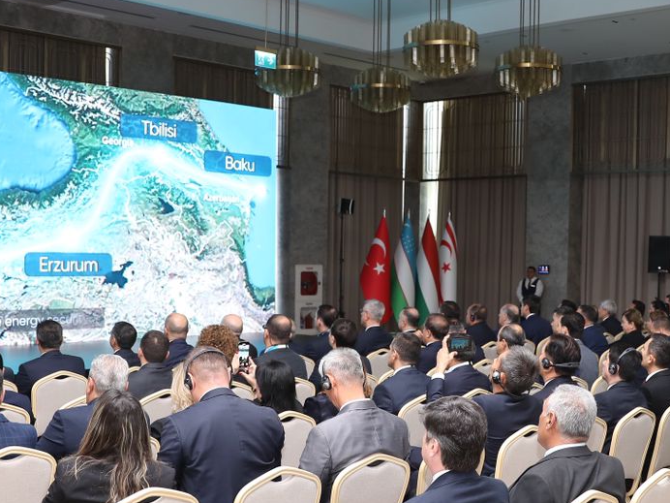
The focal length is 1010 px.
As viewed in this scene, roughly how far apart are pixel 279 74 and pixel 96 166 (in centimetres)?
375

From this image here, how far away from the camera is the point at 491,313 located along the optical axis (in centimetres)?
1983

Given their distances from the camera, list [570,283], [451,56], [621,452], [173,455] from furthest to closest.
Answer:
[570,283], [451,56], [621,452], [173,455]

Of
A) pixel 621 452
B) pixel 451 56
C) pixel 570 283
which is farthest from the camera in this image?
pixel 570 283

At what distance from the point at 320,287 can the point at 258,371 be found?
42.8 feet

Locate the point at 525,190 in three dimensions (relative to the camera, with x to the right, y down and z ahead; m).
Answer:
(3.61, -1.14, 19.12)

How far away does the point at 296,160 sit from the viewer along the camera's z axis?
18.7 meters

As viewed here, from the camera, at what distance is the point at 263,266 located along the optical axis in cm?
1582

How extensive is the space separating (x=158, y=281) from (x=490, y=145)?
7.84m

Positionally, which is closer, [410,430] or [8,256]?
[410,430]

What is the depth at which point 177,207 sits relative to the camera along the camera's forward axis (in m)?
14.9

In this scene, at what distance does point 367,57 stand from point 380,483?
14.4 m

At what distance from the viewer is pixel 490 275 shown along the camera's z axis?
773 inches

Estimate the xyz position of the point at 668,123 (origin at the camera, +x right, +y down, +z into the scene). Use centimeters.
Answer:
(568, -216, 1714)

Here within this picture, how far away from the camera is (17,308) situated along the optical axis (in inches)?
524

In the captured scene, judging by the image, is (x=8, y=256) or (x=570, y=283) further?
(x=570, y=283)

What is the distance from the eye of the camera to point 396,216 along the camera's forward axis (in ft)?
67.0

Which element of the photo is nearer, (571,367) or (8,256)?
(571,367)

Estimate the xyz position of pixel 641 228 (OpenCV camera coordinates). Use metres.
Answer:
(5.34, -0.40, 17.46)

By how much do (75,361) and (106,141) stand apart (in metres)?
7.11

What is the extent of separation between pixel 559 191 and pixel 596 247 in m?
1.24

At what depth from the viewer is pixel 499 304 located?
64.3 feet

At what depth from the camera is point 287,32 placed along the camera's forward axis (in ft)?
53.3
